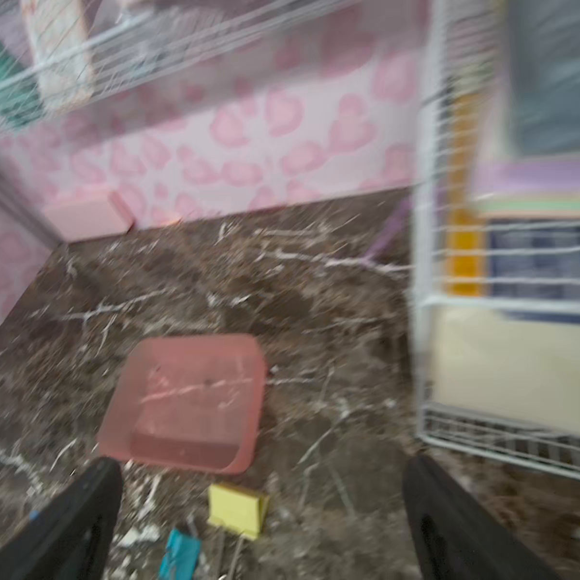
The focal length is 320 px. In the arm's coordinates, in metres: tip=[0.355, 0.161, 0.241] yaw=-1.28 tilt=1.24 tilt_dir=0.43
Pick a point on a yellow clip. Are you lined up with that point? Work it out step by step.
Yellow clip: pixel (237, 504)
Spot straight below the gripper: (370, 562)
Error right in the image ≈ -0.102 m
Error up in the image ≈ 0.038 m
Image right, in the arm's axes = (cos(yaw), sin(yaw)) = (cos(-1.28), sin(-1.28)) = (0.287, -0.958)
Image up, in the arm's axes = (-sin(yaw), cos(yaw)) = (0.958, 0.287)
Move = error right × image right + error up × image up = -0.102 × (0.287, -0.958) + 0.038 × (0.958, 0.287) = (0.007, 0.109) m
Target = tip + move = (0.355, 0.161) + (0.007, 0.109) = (0.362, 0.270) m
Distance to move = √(0.007² + 0.109²) = 0.109 m
Lined up (within 0.02 m)? 0.109 ≥ 0.02, so no
